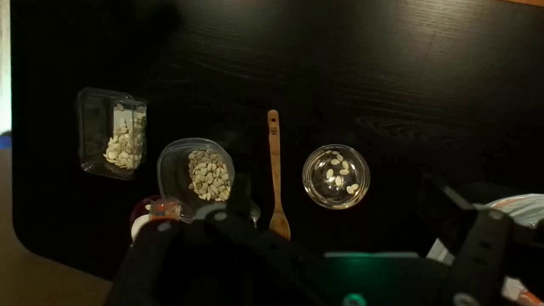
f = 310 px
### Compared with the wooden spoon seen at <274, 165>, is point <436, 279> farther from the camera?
no

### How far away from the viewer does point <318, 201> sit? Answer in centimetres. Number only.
61.3

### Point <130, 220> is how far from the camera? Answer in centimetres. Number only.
75.7

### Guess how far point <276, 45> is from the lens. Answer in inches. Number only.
23.9

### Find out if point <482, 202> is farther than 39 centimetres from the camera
yes

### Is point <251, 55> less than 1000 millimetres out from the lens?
yes

